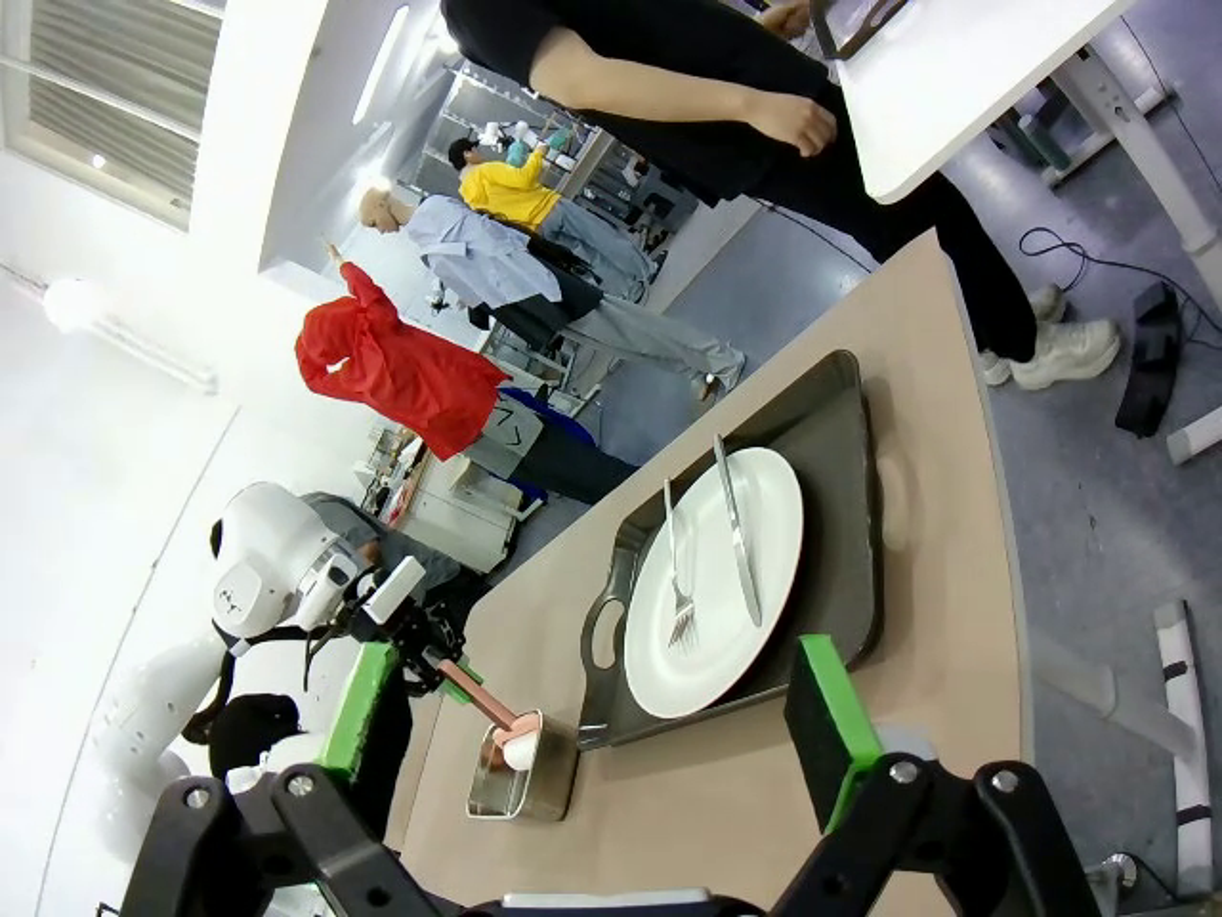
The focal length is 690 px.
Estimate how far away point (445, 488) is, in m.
4.598
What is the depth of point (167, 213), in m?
3.935
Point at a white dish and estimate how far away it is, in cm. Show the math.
Position in the image: (673, 679)
Endpoints: (649, 713), (778, 455)
Apparent size = sqrt((778 - 649)^2 + (713 - 455)^2) = 288 px
Real size: about 25.4 cm
Depth = focal length * real size / apparent size = 690 * 25.4 / 288 = 60.9 cm
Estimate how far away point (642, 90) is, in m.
0.861
